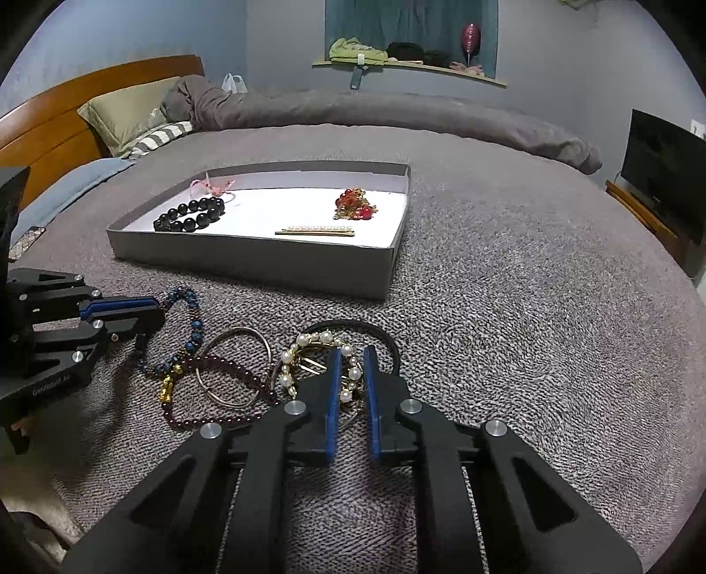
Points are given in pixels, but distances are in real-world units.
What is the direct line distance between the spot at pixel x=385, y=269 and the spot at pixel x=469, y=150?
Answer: Approximately 0.553 m
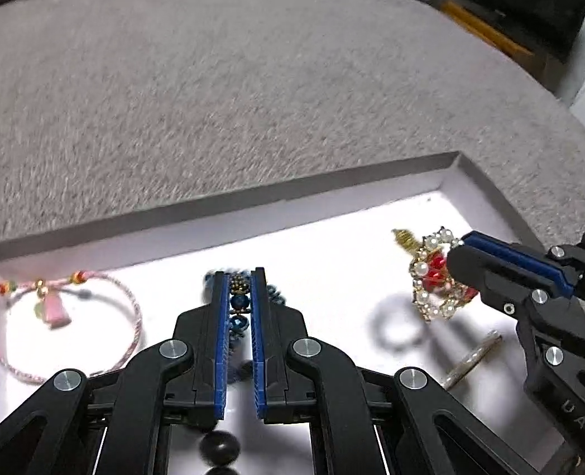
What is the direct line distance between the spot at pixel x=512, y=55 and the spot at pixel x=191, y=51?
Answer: Approximately 1.229 m
